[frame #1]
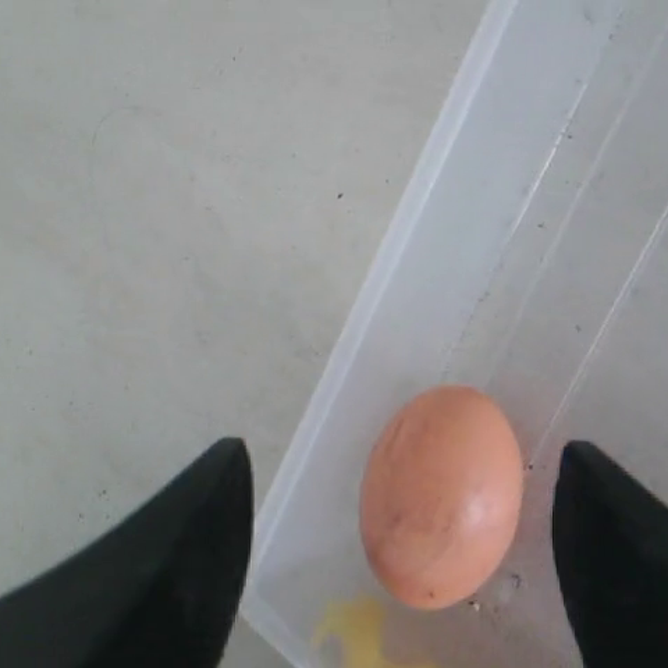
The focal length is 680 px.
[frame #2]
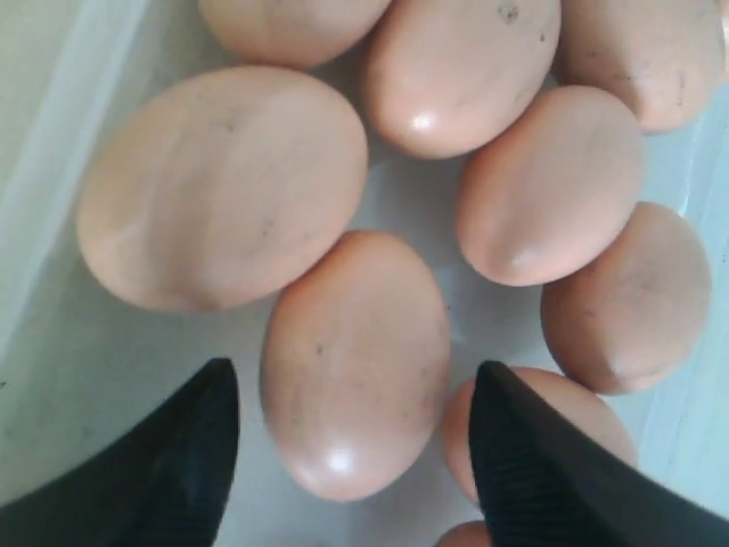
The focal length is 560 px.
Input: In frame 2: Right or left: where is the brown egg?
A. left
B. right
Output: A
